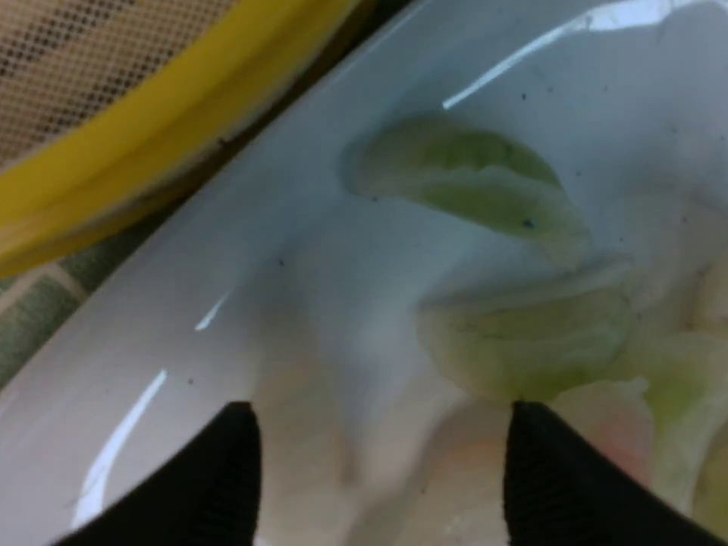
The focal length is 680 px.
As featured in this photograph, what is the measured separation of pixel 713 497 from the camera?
160 millimetres

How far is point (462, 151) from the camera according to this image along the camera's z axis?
14.5 centimetres

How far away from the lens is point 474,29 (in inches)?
5.36

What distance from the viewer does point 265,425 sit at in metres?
0.146

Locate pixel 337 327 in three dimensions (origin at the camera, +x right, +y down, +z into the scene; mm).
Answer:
(-6, 12, 150)

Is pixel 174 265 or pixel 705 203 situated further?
pixel 705 203

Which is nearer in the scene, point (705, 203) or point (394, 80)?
point (394, 80)

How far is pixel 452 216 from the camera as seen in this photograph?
0.488 ft

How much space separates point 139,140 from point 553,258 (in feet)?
0.326

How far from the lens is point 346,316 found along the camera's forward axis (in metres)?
0.151

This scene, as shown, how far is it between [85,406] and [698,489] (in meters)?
0.138

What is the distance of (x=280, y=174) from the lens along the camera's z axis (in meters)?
0.136

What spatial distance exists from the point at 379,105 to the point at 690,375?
3.53 inches

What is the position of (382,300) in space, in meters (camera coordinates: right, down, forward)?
(0.004, 0.006, 0.152)

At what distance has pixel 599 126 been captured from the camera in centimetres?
15.3

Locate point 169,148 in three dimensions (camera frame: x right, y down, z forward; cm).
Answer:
(-2.6, -1.7, 9.2)

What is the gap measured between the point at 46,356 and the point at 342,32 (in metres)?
0.083

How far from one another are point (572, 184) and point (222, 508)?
105 mm

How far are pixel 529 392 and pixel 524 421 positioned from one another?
0.140 feet

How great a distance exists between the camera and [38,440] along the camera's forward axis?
0.432 ft
